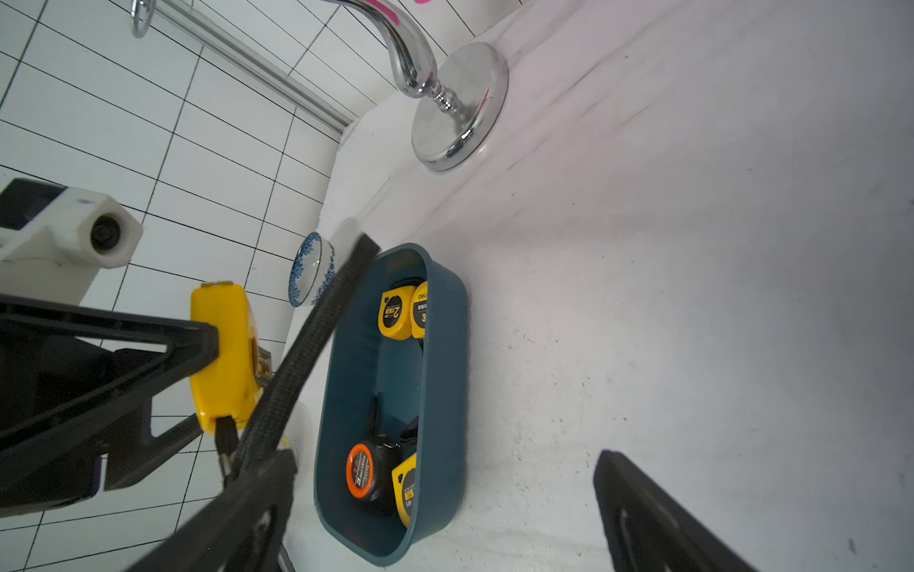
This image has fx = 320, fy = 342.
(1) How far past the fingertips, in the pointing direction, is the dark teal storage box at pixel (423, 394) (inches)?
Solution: 4.8 inches.
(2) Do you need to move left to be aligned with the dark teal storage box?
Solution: Yes.
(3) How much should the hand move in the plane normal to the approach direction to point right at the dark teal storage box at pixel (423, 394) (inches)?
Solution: Left 0.7 inches and down 3.5 inches.
